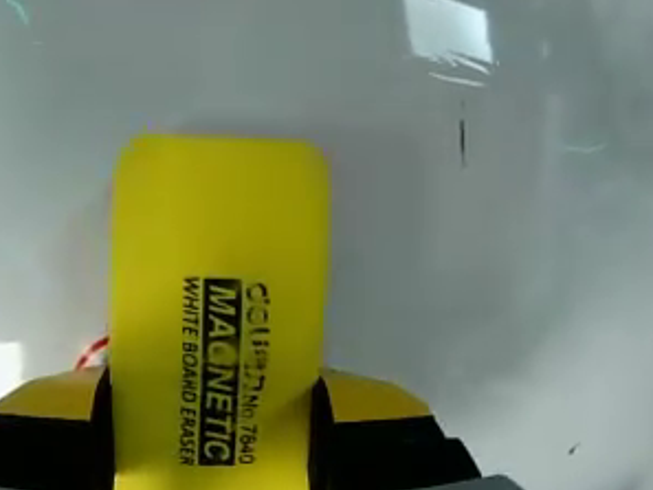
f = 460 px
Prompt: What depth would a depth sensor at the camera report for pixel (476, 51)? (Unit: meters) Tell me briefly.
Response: I'd say 0.156 meters.

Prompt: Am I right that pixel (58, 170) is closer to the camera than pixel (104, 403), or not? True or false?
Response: false

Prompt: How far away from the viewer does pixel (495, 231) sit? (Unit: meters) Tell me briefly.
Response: 0.156 meters or so.

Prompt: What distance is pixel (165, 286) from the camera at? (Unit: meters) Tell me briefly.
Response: I'd estimate 0.089 meters.

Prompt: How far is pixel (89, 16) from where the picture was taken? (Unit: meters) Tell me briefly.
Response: 0.114 meters or so.

